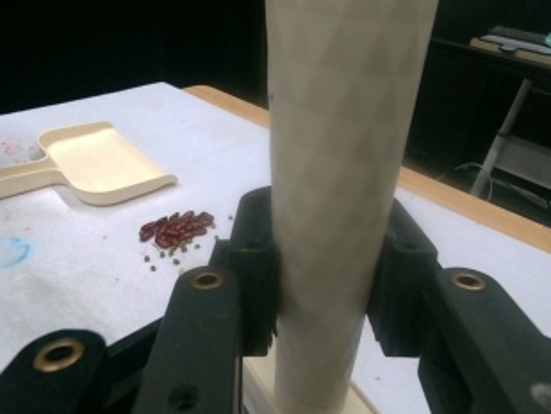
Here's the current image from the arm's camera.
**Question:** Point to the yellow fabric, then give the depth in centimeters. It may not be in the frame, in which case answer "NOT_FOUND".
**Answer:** NOT_FOUND

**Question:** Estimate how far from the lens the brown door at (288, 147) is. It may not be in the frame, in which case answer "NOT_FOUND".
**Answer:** NOT_FOUND

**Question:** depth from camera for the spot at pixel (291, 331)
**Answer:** Approx. 9.1 centimeters

